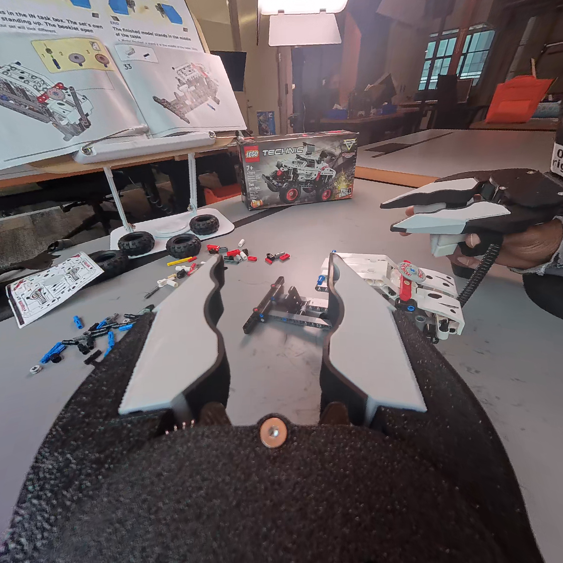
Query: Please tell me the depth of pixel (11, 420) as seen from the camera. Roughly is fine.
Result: approx. 20cm
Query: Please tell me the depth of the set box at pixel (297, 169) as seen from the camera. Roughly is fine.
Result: approx. 53cm
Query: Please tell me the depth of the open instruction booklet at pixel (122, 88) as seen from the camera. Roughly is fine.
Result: approx. 34cm
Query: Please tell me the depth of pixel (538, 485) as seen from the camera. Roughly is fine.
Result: approx. 15cm
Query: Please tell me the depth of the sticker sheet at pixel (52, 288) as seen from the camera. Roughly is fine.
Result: approx. 32cm
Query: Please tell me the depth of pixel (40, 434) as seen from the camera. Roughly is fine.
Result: approx. 19cm
